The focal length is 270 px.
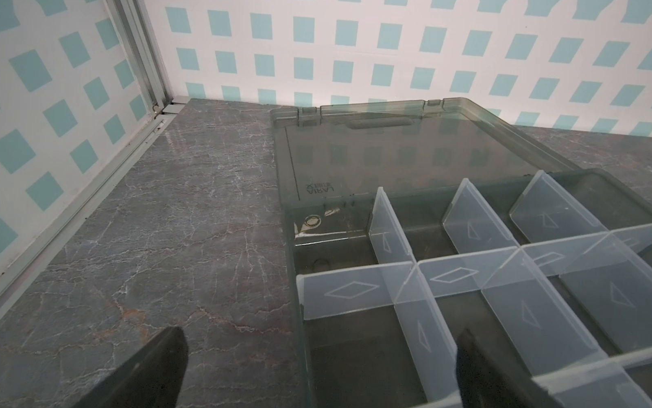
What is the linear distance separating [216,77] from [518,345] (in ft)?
1.551

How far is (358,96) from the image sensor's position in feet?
1.413

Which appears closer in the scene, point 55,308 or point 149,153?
point 55,308

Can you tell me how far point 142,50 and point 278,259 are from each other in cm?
37.3

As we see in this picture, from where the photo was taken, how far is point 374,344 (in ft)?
0.626

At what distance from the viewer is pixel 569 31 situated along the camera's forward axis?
0.358m

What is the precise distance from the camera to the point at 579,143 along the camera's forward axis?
37.8 centimetres

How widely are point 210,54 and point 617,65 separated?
22.98 inches

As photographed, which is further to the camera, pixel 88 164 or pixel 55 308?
pixel 88 164

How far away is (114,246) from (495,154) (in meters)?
0.416

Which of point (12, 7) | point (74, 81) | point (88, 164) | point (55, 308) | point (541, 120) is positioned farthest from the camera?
point (541, 120)

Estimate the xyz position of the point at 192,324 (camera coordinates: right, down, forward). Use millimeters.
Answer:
(-94, 79, 193)

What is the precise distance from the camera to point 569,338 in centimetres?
15.6

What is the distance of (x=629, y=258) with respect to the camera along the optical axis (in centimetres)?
18.5

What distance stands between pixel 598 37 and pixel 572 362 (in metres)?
0.419

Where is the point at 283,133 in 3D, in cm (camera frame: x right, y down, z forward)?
(-5.5, -8.6, 34.7)

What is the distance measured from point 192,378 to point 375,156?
0.860 ft

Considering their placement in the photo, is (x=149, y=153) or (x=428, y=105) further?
(x=428, y=105)

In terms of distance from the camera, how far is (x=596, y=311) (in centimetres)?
20.9

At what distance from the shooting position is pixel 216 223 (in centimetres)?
25.2

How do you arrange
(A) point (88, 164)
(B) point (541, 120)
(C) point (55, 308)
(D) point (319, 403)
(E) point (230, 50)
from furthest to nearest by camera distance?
1. (B) point (541, 120)
2. (E) point (230, 50)
3. (A) point (88, 164)
4. (C) point (55, 308)
5. (D) point (319, 403)

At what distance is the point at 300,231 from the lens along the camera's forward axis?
0.228 m

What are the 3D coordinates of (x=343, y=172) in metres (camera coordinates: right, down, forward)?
(0.019, -0.034, 0.306)
